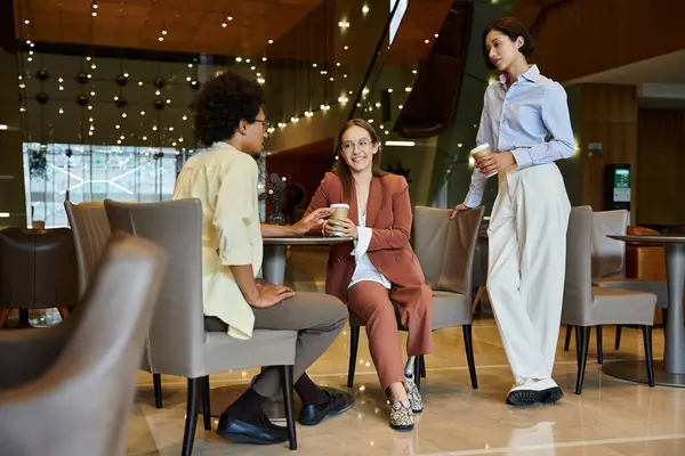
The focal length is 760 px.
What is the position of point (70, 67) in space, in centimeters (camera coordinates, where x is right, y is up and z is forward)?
(-418, 246, 1162)

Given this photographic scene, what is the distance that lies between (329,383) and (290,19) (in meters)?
9.03

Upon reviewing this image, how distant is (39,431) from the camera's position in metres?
1.03

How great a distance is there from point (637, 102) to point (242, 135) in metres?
9.53

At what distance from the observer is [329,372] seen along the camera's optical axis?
464 centimetres

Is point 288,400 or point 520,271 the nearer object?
point 288,400

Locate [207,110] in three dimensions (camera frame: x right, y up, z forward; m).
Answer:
(-0.50, 0.44, 2.80)

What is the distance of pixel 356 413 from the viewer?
3615mm

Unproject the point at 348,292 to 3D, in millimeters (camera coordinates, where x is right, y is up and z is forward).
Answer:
(30, -310, 3631)

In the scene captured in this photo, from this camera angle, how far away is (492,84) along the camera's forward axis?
3.99 m

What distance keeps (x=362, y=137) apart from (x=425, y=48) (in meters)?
6.17

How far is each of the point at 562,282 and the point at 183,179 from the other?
202 centimetres

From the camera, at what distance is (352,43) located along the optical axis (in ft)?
35.5

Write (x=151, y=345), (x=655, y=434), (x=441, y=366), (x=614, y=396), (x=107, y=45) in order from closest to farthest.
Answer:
(x=151, y=345), (x=655, y=434), (x=614, y=396), (x=441, y=366), (x=107, y=45)

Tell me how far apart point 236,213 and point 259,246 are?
191 mm

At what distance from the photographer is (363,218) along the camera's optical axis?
374 cm

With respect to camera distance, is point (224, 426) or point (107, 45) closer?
point (224, 426)

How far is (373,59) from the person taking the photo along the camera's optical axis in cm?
966

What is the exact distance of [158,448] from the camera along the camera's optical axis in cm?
302

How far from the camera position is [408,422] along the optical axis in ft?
10.8

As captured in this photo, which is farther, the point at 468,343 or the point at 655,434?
the point at 468,343

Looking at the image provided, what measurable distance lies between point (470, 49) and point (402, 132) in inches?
55.5

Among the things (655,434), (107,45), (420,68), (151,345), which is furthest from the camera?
(107,45)
